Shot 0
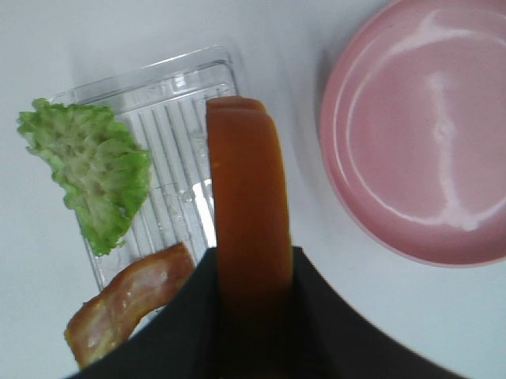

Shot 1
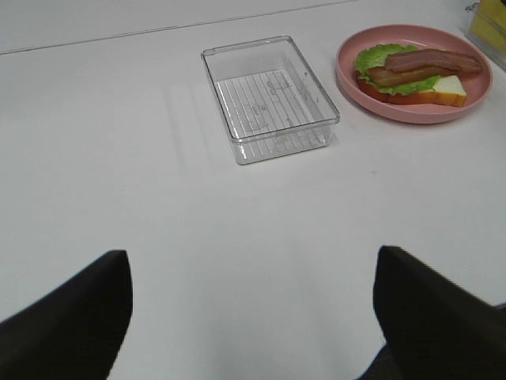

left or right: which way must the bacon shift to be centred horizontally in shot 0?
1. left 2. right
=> 2.
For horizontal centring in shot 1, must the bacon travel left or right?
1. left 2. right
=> 1.
